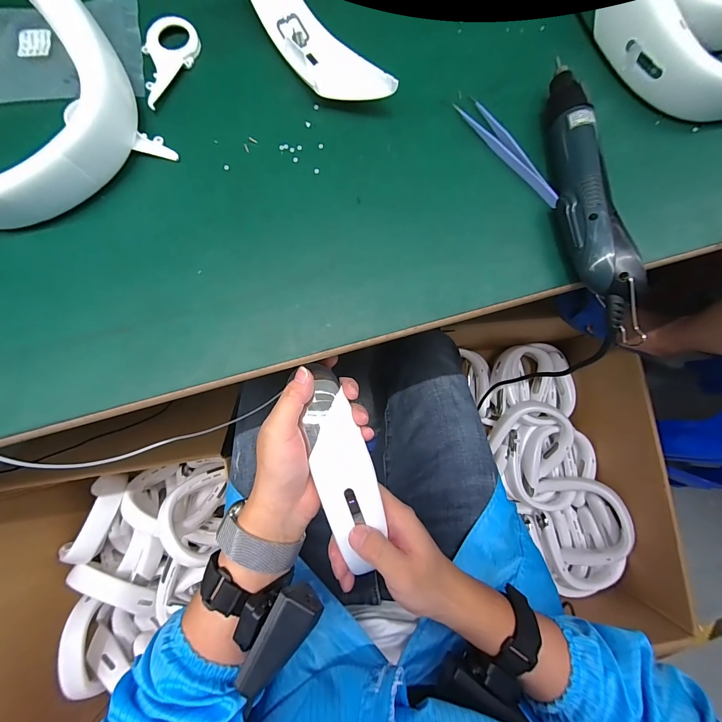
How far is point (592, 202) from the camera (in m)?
0.256
